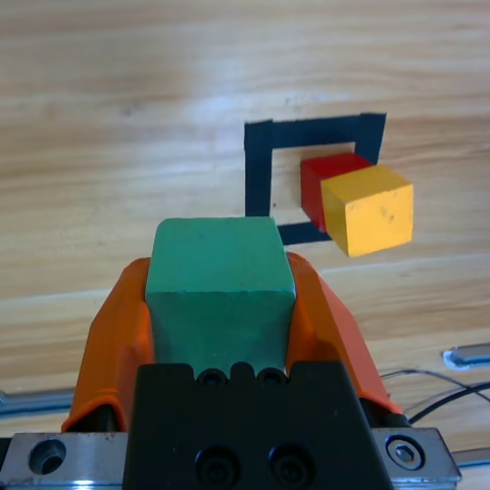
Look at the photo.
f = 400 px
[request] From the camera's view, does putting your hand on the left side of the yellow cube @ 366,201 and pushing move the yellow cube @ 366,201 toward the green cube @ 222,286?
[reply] no
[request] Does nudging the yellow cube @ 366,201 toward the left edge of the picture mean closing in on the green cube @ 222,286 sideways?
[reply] yes
